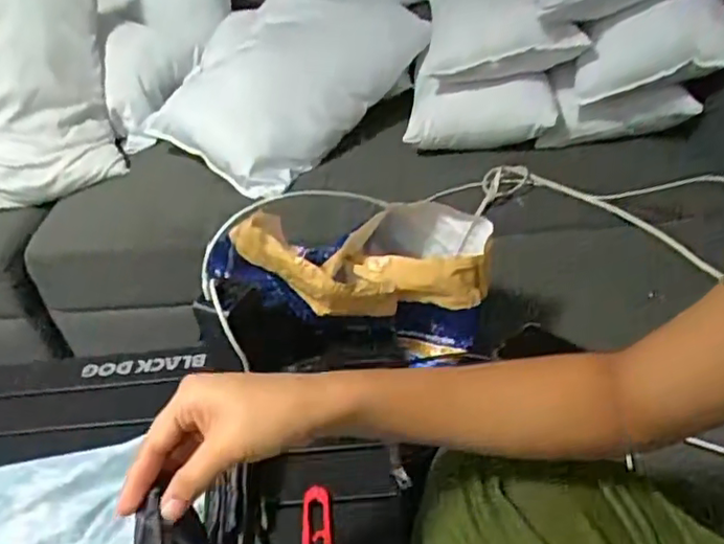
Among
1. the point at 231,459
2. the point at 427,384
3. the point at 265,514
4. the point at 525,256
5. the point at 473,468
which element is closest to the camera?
the point at 231,459

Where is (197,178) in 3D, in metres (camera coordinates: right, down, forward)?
(-0.299, -0.170, 1.194)

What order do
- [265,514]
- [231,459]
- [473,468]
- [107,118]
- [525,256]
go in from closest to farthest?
[231,459], [473,468], [265,514], [525,256], [107,118]

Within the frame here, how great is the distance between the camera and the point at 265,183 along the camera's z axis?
1148 millimetres

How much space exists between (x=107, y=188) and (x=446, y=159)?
0.633m

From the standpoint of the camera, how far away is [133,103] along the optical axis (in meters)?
1.321

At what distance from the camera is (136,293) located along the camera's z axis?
1210mm

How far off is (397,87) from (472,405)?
3.259 ft

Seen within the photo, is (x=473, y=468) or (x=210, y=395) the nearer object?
(x=210, y=395)

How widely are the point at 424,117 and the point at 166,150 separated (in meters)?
0.485

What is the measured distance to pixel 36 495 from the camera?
23.95 inches

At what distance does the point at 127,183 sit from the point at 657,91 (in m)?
0.936

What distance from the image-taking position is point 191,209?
1.189m

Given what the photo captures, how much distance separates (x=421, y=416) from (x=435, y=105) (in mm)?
804

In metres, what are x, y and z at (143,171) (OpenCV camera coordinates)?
(-0.411, -0.190, 1.240)

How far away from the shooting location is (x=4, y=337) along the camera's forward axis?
124.4 cm

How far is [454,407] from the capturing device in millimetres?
415

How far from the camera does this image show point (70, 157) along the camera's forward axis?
124.4 centimetres

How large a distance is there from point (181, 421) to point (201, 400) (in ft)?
0.054

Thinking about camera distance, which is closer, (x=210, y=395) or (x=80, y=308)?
(x=210, y=395)

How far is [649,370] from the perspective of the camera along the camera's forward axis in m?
0.401

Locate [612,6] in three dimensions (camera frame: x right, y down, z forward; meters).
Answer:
(0.378, -0.401, 0.993)
